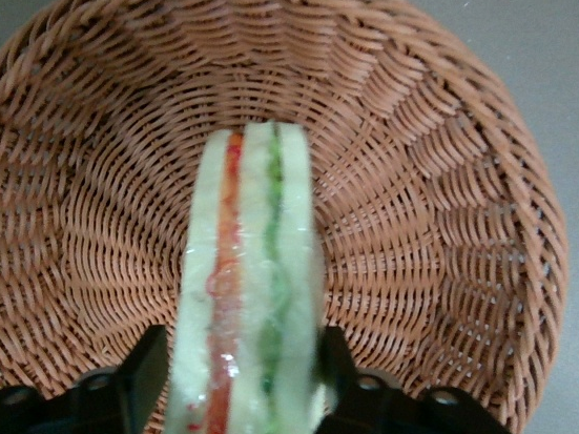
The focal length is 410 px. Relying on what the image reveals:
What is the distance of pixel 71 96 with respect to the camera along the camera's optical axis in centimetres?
19.5

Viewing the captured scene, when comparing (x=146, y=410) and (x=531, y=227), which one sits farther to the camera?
(x=531, y=227)

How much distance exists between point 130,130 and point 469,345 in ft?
0.67

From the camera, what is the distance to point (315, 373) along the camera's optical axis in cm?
13.8

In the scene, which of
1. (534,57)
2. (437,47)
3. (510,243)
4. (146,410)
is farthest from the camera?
(534,57)

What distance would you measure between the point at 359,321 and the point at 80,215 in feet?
0.55

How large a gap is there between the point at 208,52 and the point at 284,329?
0.444ft

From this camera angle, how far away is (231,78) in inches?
8.06

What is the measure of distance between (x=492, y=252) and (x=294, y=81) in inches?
4.79

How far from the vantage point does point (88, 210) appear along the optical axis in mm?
227

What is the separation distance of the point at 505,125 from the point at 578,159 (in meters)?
0.08

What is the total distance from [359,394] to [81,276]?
19.2cm

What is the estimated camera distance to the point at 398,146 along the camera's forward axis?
0.20 meters

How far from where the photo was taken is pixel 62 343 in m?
0.24

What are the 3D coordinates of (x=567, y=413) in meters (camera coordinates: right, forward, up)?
(0.162, 0.243, -0.114)

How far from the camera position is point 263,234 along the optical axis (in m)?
0.15

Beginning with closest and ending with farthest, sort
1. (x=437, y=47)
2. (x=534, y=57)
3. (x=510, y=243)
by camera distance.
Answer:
(x=437, y=47)
(x=510, y=243)
(x=534, y=57)

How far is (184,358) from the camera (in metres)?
0.14

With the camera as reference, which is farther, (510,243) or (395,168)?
(395,168)

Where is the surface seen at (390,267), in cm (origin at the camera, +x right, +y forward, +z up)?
(5.2, 21.5, -2.6)

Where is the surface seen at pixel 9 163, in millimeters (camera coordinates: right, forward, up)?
(-141, 199, 27)

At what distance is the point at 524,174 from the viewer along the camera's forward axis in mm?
162
